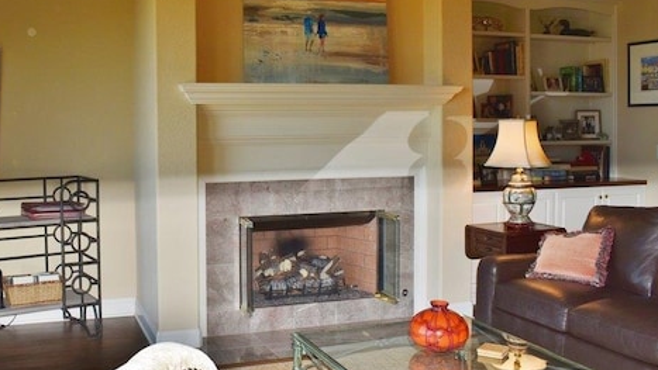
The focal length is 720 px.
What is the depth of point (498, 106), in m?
5.504
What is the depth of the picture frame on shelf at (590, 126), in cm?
589.8
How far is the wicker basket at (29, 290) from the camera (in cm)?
419.1
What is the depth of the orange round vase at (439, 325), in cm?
269.5
